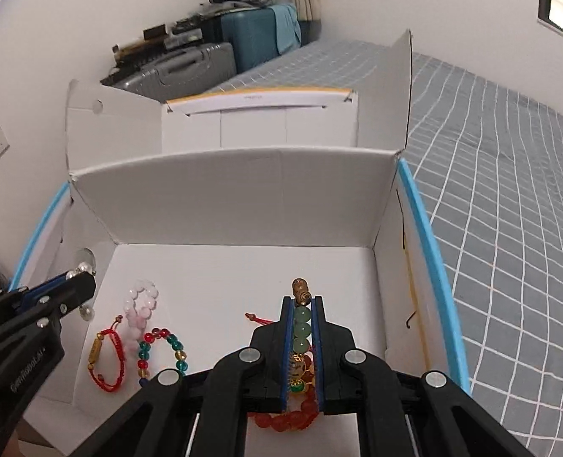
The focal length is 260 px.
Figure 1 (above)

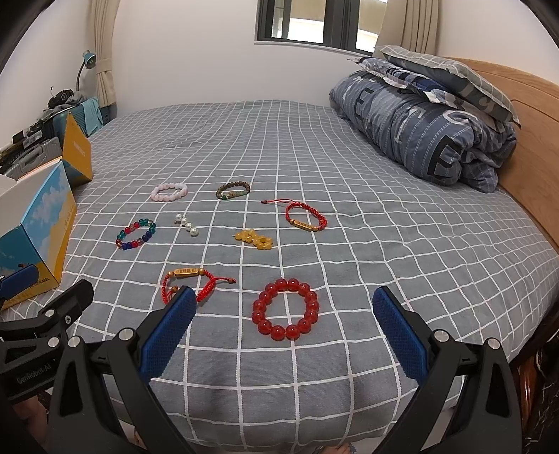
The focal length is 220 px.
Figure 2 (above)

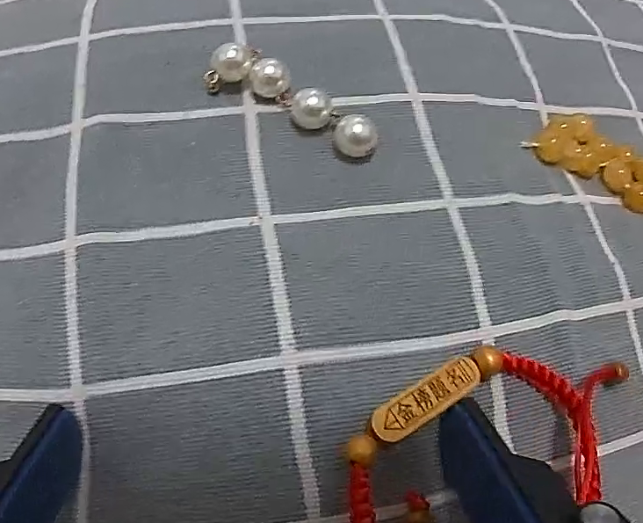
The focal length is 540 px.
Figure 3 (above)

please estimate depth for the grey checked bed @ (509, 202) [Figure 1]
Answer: 31.1 centimetres
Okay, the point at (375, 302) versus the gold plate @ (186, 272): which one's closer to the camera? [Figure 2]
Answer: the point at (375, 302)
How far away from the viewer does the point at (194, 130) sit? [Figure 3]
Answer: 14.3 centimetres
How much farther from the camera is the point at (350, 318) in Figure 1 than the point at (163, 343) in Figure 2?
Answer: 15.0 centimetres
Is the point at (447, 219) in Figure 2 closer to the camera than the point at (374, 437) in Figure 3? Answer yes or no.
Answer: no
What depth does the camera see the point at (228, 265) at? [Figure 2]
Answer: 25.6 centimetres
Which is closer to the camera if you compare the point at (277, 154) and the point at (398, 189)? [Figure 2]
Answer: the point at (398, 189)
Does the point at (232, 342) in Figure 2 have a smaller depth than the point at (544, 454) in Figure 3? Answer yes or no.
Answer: no
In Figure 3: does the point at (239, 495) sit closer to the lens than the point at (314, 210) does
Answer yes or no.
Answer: yes
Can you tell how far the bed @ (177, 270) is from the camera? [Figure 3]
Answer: 12.4 centimetres
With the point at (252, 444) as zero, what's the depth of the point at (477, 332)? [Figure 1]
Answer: 3.3 centimetres
